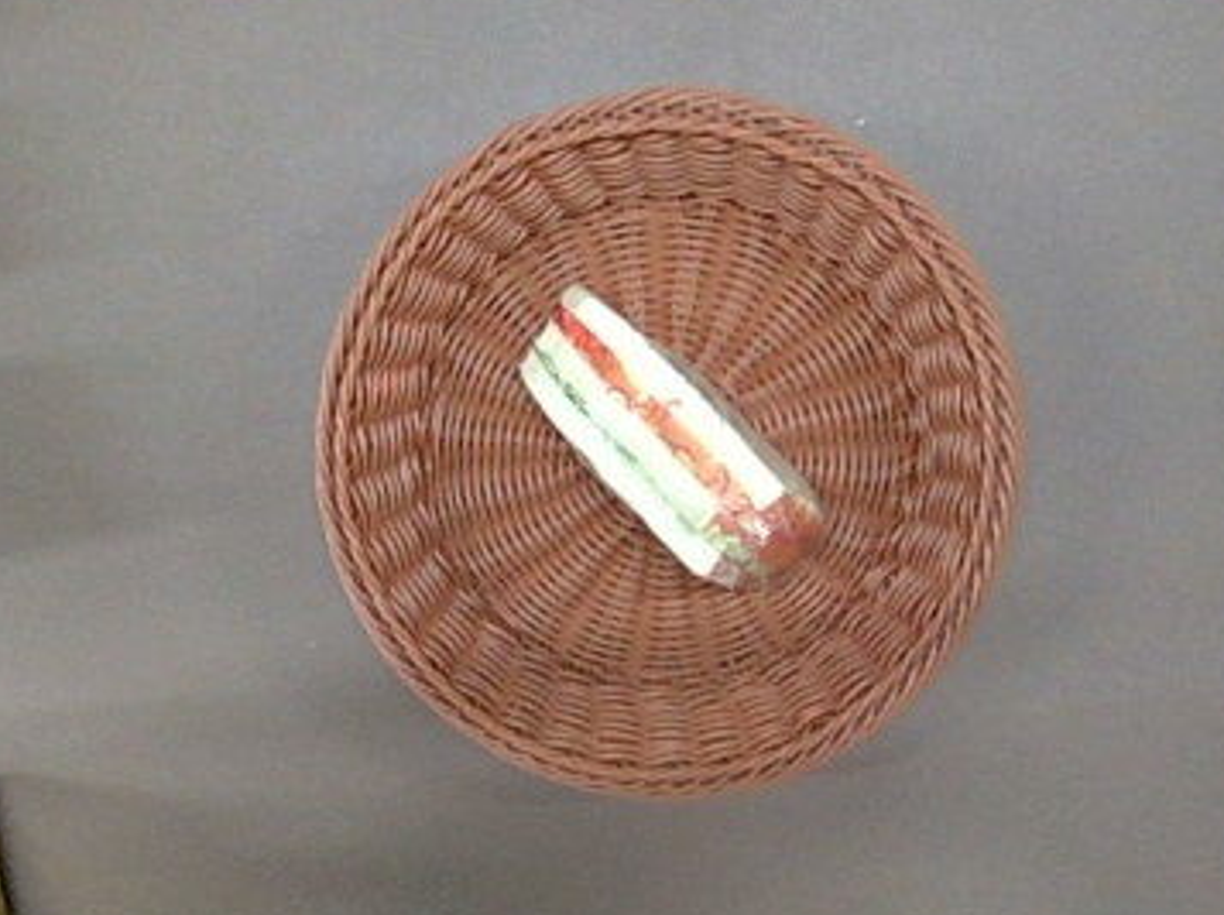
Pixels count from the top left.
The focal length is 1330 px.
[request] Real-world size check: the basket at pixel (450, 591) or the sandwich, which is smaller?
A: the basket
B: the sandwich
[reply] B
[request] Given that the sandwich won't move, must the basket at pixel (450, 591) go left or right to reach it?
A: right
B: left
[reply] A
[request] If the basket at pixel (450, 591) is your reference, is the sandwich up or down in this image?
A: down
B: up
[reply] B
